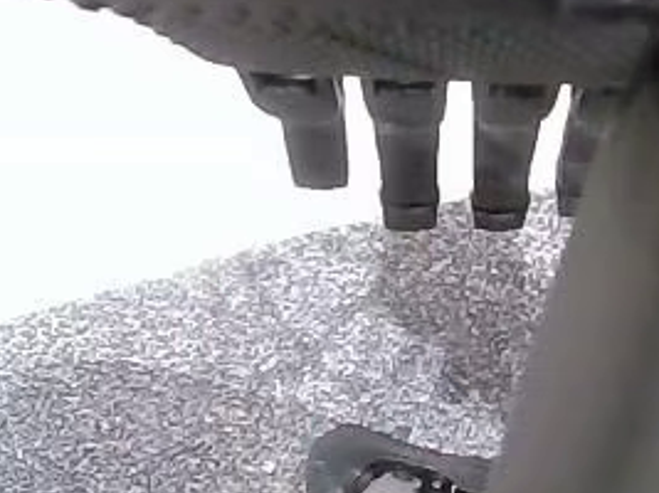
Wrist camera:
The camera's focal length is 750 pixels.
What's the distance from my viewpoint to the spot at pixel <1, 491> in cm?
It's roughly 53.3 cm from the lens.
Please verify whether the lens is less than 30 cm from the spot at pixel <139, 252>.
no
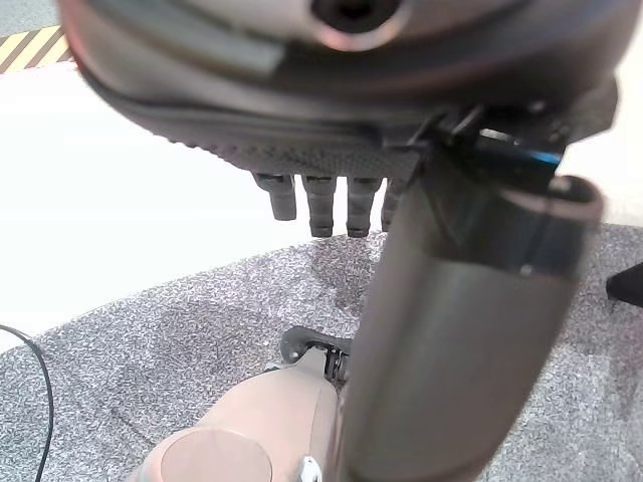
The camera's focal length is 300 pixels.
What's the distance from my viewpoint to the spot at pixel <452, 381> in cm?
It's roughly 7.0 cm from the lens.
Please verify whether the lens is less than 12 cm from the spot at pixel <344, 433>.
yes
